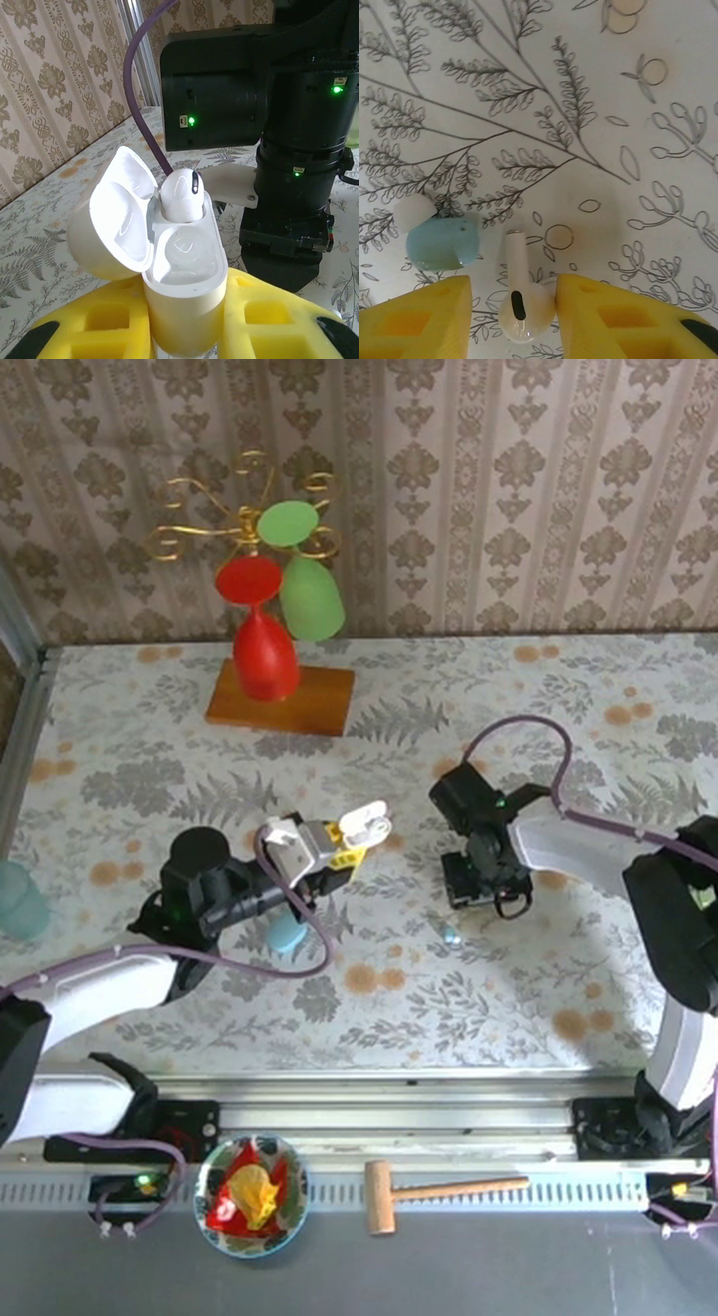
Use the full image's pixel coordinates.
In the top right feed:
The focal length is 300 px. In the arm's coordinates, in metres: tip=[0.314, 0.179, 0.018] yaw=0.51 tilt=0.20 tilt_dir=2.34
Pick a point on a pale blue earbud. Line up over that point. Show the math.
Pale blue earbud: at (441, 241)
Where the gripper would land: (514, 289)
Gap right in the image ≈ -0.019 m
Gap up in the image ≈ 0.019 m
Image right, in the arm's axes = (cos(yaw), sin(yaw)) = (cos(0.51), sin(0.51)) = (0.873, 0.488)
Image up, in the arm's axes = (-sin(yaw), cos(yaw)) = (-0.488, 0.873)
Move = gap right × image right + gap up × image up = -0.019 × (0.873, 0.488) + 0.019 × (-0.488, 0.873) = (-0.026, 0.007) m
New position = tip + move = (0.314, 0.179) + (-0.026, 0.007) = (0.288, 0.186) m
Length of the move = √((-0.026)² + 0.007²) = 0.027 m
Already lined up (within 0.02 m)? 0.027 ≥ 0.02, so no
